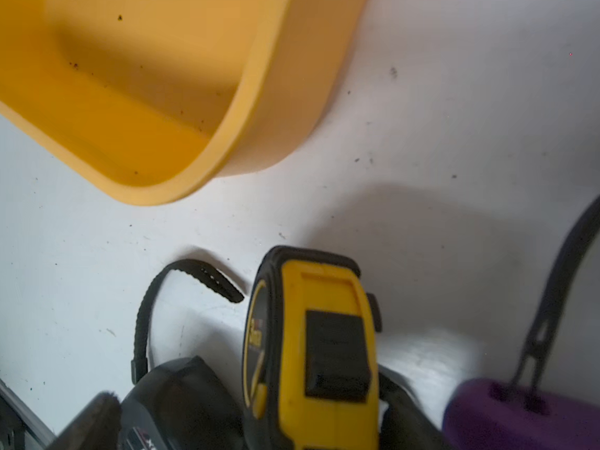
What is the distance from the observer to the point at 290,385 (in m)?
0.084

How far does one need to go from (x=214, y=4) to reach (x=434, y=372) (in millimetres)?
167

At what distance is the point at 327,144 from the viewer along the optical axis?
0.460ft

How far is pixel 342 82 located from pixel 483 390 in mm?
105

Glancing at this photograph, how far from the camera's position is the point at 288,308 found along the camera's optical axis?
0.303ft

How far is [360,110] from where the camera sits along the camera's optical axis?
0.438 ft

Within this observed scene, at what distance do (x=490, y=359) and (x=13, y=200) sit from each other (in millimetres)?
354

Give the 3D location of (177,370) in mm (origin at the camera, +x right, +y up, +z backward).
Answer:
(-58, -64, -161)

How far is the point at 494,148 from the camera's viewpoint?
118mm

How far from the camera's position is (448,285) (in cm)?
12.8

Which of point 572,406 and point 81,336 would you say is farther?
point 81,336

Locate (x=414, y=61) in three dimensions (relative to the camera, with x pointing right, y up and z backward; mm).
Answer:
(37, 51, -124)

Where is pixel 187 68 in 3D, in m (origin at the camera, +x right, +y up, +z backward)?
(-0.056, 0.072, -0.165)

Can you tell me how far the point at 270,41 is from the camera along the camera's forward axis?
0.249 ft

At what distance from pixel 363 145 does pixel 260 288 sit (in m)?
0.064

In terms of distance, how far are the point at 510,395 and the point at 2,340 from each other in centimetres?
41.3

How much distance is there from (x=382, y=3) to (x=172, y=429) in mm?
172

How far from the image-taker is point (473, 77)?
0.117 metres

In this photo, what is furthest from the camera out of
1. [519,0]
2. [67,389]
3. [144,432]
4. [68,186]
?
[67,389]

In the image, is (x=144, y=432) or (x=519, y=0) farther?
(x=144, y=432)

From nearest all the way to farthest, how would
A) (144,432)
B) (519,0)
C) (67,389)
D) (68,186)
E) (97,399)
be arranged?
(97,399) < (519,0) < (144,432) < (68,186) < (67,389)

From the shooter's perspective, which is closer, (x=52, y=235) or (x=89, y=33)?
(x=89, y=33)

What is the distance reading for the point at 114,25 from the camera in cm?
18.7
